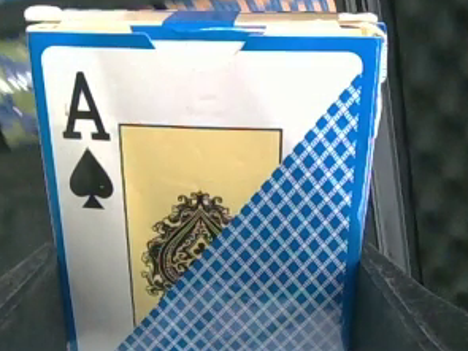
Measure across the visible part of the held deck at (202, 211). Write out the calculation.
Real size ~ 6.3 cm
Opposite edges: (50, 208), (364, 215)
Apparent size = sqrt((364 - 50)**2 + (215 - 208)**2) = 314 px
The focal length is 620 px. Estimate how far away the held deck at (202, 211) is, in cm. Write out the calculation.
Depth = focal length * real size / apparent size = 620 * 6.3 / 314 = 12.4 cm
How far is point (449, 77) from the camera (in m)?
0.288
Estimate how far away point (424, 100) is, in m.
0.295
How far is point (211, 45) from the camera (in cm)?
11.0
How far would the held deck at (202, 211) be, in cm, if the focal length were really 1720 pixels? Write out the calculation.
Depth = focal length * real size / apparent size = 1720 * 6.3 / 314 = 34.5 cm
